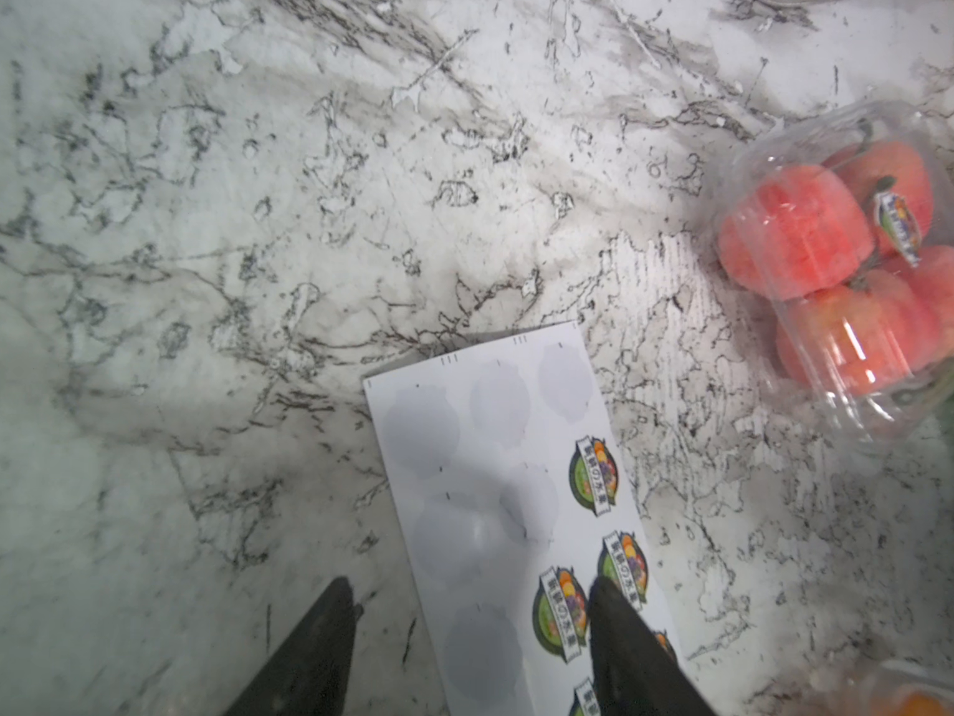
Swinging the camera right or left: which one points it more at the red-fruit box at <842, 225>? right
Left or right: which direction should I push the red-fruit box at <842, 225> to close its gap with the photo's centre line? left
